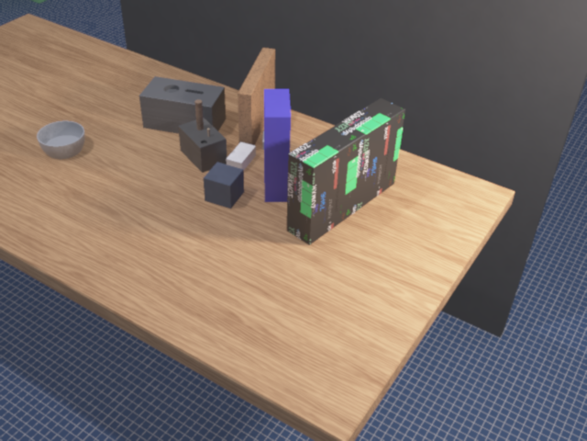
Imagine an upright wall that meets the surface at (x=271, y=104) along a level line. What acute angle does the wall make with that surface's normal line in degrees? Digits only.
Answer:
0
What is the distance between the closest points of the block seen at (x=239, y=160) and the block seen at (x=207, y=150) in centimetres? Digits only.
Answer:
0.5
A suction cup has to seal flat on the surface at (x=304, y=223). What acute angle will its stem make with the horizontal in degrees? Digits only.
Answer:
0
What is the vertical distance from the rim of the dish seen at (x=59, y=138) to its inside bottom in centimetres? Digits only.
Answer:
2.5
